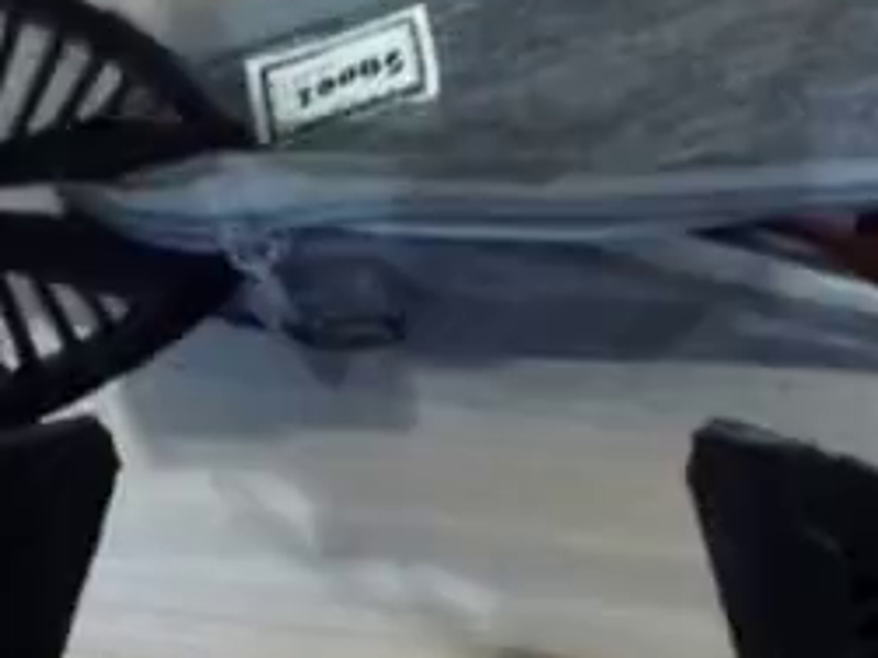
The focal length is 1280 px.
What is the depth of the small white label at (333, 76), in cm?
24.9
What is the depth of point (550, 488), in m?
0.312
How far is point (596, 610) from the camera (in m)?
0.320
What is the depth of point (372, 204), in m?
0.195
